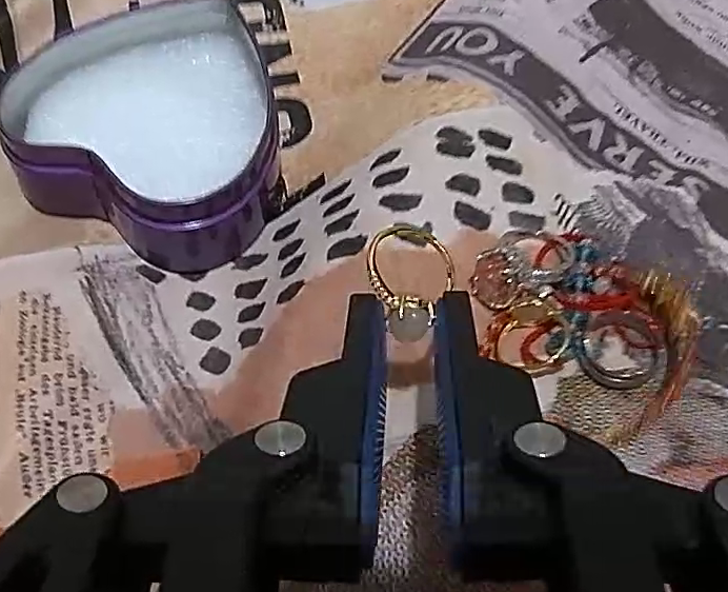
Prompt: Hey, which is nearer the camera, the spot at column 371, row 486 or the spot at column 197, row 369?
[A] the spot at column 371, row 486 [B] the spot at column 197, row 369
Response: A

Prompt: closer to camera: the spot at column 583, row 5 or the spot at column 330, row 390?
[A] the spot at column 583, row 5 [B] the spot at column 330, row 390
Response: B

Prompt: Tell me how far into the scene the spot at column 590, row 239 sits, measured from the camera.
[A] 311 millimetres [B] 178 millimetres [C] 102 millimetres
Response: B

